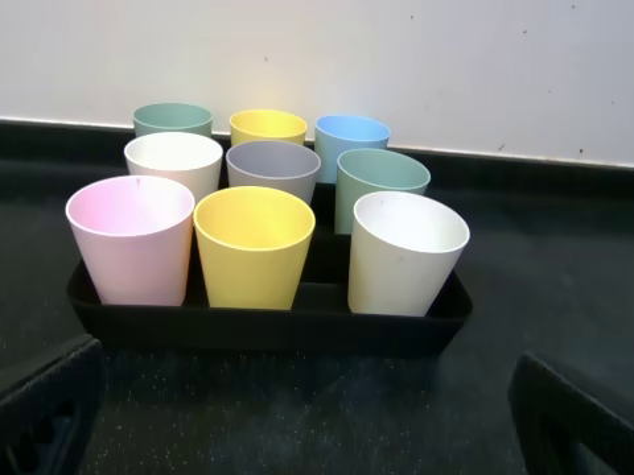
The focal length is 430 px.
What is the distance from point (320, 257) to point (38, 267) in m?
0.235

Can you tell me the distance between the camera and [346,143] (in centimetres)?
41.8

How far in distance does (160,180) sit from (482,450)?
0.271 metres

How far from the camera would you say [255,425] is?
0.249m

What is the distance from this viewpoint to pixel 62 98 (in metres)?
0.466

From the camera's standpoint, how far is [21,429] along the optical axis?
6.7 centimetres

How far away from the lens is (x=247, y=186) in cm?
30.5

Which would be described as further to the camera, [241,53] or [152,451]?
[241,53]

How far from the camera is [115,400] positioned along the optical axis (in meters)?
0.247

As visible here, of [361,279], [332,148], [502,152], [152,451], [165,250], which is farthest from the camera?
[502,152]

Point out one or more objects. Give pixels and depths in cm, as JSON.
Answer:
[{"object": "black tray", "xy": [267, 327], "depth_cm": 28.1}]

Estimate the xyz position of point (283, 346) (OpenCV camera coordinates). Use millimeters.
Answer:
(-24, 75, 294)

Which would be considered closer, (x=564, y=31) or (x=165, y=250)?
(x=165, y=250)

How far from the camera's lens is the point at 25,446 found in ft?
0.227

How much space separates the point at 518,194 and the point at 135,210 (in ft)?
1.562

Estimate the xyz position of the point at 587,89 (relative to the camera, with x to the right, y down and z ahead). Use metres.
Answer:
(0.311, -0.172, 0.515)

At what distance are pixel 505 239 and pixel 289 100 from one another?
0.959ft

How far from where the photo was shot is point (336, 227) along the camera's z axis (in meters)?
0.394
